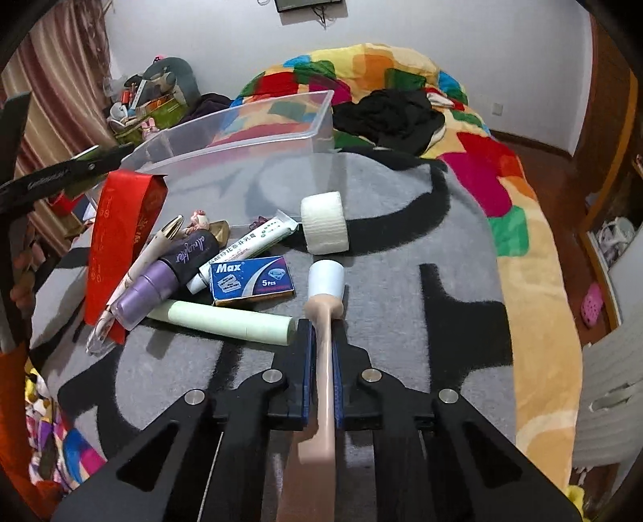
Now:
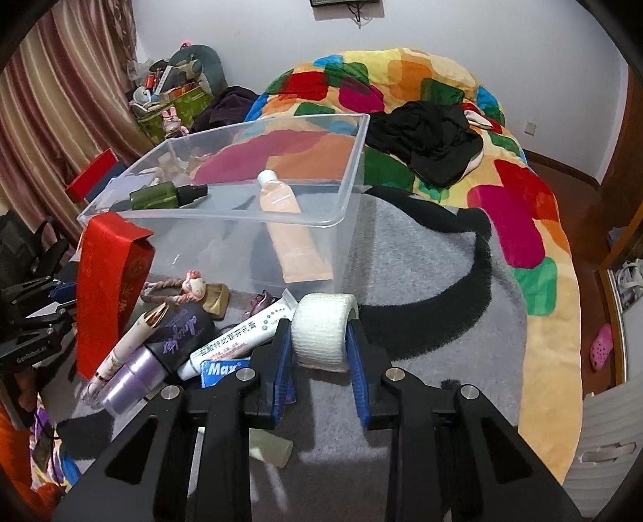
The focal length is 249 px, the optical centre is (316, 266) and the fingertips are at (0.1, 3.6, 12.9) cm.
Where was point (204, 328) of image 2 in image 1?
[211, 246]
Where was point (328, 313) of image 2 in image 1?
[325, 203]
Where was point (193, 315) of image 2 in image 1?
[201, 236]
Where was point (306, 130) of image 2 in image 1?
[281, 123]
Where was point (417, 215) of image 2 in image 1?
[380, 158]
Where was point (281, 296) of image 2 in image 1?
[275, 216]
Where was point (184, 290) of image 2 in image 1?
[192, 222]
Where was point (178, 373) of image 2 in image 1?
[188, 286]
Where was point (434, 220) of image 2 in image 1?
[395, 161]
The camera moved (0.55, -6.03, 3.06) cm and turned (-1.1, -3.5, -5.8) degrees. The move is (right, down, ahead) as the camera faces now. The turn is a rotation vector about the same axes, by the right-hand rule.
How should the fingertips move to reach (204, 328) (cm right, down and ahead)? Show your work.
In image 1: (211, 246)
Lens distortion: too large to triangulate
Depth ≈ 13.4 cm
Right of the camera ≈ -6.6 cm
Down from the camera ≈ 3.7 cm
From the fingertips = (right, down, depth) − fingertips = (-6.6, 3.7, 13.4) − (0.1, 3.6, 12.9) = (-6.7, 0.1, 0.5) cm
Between the fingers? no
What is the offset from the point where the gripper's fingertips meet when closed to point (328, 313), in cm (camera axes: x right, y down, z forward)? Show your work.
In image 1: (325, 203)
Lens distortion: small
Without the rotation = (325, 203) rotated by (1.1, 3.5, 5.8) degrees = (347, 200)
Disparity in y = 200 − 313 = -113 px
Pixels from centre = 200 − 266 = -66 px
Depth = (focal length × move down − pixels from centre × move ahead) / disparity = (249 × (-6.03) − (-66) × 3.06) / (-113) = (-1501.47 − (-201.96)) / (-113) = -1299.51 / (-113) = 11.5 cm
Right of the camera = (x − centre x) × depth / focal length = (328 − 316) × 11.5 / 249 = 0.6 cm
Down from the camera = (y − centre y) × depth / focal length = (313 − 266) × 11.5 / 249 = 2.2 cm
From the fingertips = (right, down, depth) − fingertips = (0.6, 2.2, 11.5) − (0.1, 3.6, 12.9) = (0.5, -1.4, -1.4) cm
Between the fingers? maybe
